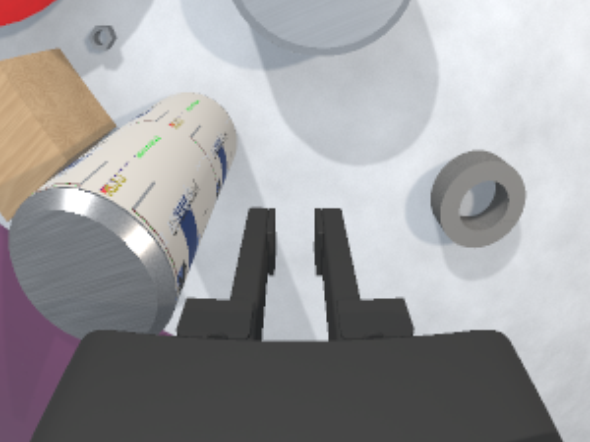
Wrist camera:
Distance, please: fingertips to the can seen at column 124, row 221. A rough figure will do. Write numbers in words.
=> eight centimetres
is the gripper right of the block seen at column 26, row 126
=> yes
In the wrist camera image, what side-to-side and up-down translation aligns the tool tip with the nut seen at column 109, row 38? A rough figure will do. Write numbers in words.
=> ten centimetres left, then seven centimetres up
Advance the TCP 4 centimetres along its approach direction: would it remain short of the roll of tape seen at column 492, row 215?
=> yes
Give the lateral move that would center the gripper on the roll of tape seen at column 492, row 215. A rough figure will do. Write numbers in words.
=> twelve centimetres right
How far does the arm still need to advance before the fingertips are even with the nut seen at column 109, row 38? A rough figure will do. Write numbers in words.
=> seven centimetres
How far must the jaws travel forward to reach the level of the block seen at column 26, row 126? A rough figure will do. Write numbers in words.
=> two centimetres
